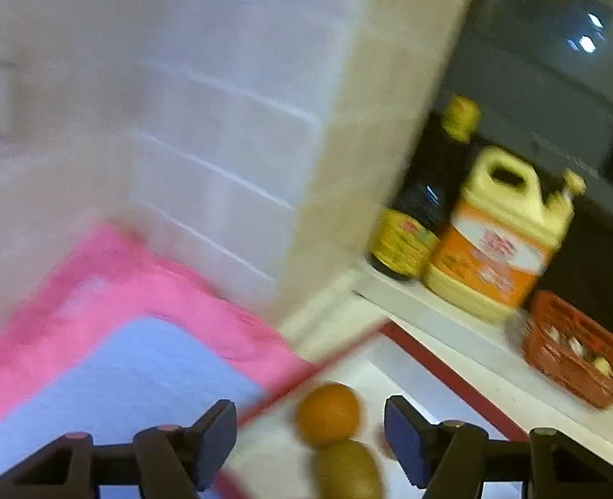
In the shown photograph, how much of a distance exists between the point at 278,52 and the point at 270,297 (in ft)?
0.709

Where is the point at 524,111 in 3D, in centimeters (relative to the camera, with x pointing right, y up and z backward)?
(28.5, 19.1, -49.0)

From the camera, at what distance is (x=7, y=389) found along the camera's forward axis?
28.5 cm

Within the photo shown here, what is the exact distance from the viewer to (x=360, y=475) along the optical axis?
0.929ft

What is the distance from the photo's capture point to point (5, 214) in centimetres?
28.7

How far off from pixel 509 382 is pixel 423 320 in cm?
16.0

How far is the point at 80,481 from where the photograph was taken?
0.065 m

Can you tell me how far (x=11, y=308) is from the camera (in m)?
0.328

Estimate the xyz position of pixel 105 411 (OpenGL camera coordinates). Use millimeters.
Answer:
(-176, -135, -316)

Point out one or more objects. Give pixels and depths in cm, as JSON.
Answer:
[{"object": "pink-bordered pale blue cloth", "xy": [95, 363], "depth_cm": 35.0}]

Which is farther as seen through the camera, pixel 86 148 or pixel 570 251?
pixel 570 251

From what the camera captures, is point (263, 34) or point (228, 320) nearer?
point (263, 34)

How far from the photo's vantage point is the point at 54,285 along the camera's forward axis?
364 mm

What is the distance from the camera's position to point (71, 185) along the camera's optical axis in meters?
0.344

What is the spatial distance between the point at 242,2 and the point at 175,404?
344mm

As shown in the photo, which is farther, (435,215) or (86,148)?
(435,215)

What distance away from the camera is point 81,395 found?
1.051ft

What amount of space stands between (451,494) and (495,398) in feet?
1.715
